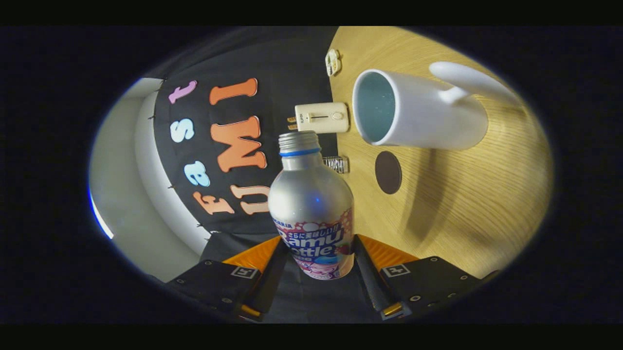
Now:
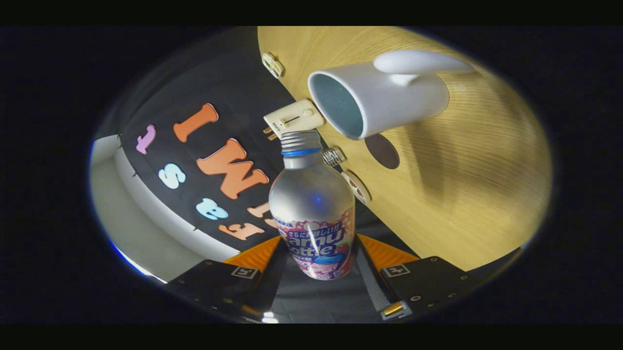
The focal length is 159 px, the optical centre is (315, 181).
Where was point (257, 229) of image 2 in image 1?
[228, 208]
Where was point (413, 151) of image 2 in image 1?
[417, 181]
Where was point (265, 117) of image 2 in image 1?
[297, 107]
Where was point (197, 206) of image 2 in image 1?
[186, 166]
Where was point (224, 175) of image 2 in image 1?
[228, 146]
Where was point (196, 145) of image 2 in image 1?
[221, 111]
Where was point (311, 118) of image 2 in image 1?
[337, 122]
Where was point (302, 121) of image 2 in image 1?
[327, 122]
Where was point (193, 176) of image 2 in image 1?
[200, 137]
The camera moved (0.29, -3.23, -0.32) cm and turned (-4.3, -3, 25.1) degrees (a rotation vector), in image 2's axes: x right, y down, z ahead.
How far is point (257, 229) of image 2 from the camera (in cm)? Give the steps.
In image 1: (228, 208)
Lens distortion: too large to triangulate
Depth by eye ≈ 123.3 cm
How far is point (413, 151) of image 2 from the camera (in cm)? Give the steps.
In image 1: (417, 181)
Lens distortion: too large to triangulate
Depth by eye ≈ 19.3 cm
